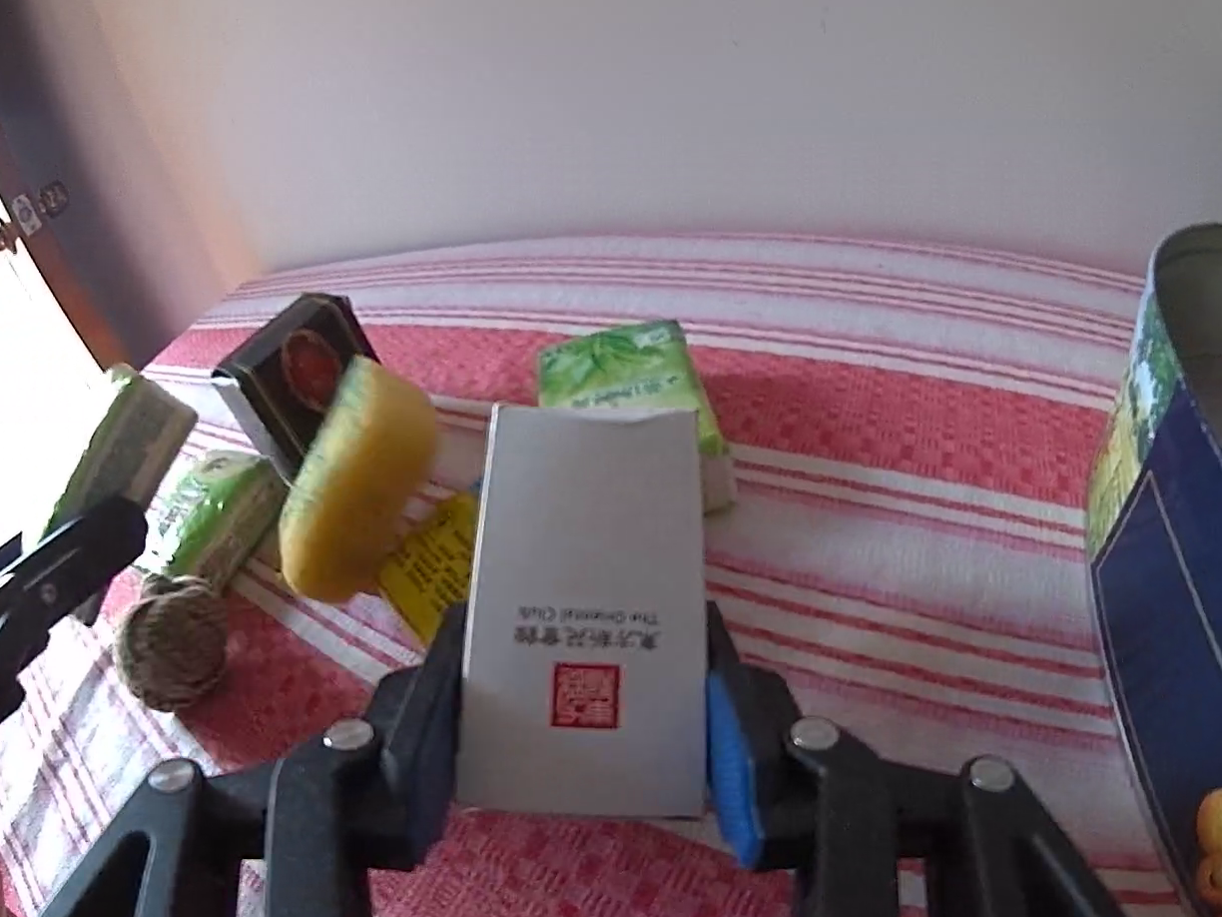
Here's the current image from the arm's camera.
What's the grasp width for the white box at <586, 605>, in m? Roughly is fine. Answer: 0.04
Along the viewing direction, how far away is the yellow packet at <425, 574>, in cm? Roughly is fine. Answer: 16
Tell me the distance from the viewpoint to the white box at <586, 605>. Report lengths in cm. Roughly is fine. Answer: 10
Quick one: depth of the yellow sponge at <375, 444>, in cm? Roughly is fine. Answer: 16
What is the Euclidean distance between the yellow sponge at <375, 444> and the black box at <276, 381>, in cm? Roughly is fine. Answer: 8
